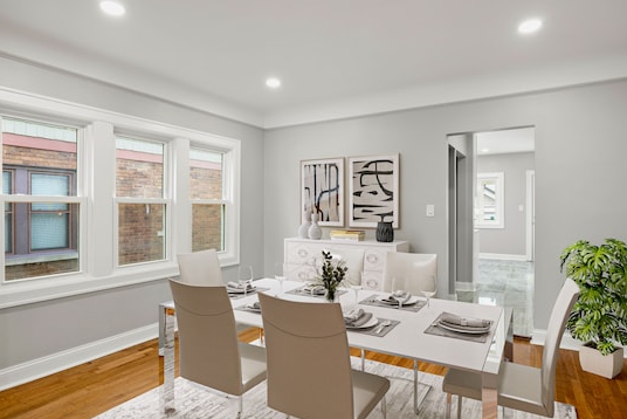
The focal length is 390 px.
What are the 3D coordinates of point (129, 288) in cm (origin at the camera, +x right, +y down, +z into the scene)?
(-176, 76, 370)

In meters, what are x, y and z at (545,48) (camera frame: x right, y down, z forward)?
(1.89, -1.31, 3.17)

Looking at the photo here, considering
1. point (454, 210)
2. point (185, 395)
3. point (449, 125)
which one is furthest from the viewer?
point (454, 210)

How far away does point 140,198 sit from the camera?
389cm

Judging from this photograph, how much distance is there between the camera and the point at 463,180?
563 centimetres

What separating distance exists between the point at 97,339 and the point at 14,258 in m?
0.97

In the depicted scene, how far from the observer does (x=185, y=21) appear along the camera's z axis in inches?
107

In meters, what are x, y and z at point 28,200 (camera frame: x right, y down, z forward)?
(-2.21, -0.07, 3.00)

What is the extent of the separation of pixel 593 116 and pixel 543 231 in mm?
1107

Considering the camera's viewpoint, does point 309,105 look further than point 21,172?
Yes

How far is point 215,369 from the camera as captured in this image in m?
2.00

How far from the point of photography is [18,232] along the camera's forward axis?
2992 mm

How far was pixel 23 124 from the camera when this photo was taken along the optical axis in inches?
120

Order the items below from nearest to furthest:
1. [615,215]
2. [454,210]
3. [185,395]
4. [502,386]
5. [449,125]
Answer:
[502,386], [185,395], [615,215], [449,125], [454,210]

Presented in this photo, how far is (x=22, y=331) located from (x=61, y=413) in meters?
0.83

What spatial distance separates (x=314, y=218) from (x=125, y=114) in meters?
2.30

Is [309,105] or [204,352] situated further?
[309,105]

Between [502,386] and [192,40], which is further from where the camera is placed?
[192,40]

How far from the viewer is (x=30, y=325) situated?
2.96 metres

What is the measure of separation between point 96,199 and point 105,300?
2.99ft

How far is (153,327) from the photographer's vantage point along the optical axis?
3900 millimetres

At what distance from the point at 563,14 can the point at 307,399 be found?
2.86 metres

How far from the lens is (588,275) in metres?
3.15
